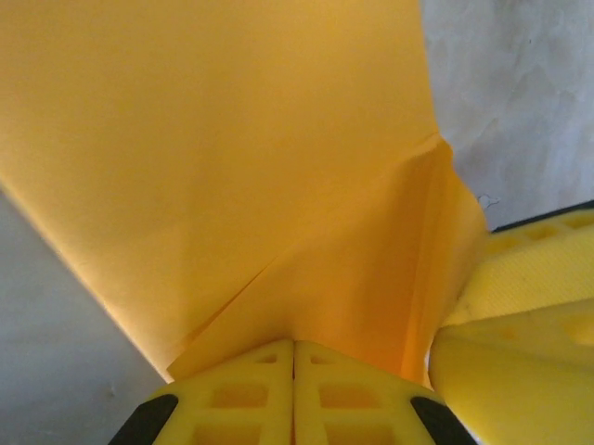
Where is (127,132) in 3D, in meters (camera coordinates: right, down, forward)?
(-0.027, -0.015, 0.060)

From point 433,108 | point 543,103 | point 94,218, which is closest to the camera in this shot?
point 94,218

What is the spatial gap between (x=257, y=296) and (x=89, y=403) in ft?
0.124

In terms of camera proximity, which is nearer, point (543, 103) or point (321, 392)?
point (321, 392)

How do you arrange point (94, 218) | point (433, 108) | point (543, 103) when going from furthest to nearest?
point (543, 103), point (433, 108), point (94, 218)

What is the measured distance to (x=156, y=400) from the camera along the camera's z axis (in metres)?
0.063

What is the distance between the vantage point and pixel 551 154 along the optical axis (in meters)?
0.165

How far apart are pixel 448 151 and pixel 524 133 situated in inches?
2.20

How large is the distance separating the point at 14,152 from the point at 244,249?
1.69 inches

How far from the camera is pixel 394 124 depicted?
9.8cm

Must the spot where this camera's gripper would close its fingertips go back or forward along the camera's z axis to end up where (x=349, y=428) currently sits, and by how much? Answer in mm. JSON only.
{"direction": "back", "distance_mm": 35}

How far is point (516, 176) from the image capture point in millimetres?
149

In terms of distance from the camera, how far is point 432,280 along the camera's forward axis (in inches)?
4.43

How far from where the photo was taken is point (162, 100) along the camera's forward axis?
0.204 feet

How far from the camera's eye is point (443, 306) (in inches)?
4.28

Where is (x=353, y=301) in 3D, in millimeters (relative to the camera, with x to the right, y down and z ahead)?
(17, 21, 102)

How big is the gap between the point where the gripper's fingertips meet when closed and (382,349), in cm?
3.6

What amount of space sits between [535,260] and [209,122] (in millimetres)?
95

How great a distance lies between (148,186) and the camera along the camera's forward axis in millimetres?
64

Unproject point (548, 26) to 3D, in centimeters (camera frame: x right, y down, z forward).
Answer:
(9.6, -7.5, 13.5)

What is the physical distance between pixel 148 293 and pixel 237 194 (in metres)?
0.026

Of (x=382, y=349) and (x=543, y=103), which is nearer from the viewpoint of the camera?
(x=382, y=349)

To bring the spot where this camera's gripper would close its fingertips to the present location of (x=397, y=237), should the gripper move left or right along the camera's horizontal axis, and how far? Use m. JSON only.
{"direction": "right", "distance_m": 0.031}

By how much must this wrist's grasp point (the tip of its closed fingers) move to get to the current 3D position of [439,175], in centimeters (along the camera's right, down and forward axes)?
(4.5, -5.0, 1.9)

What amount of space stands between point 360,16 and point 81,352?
9.0 centimetres

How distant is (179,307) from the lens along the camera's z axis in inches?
2.86

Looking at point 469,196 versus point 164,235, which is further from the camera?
point 469,196
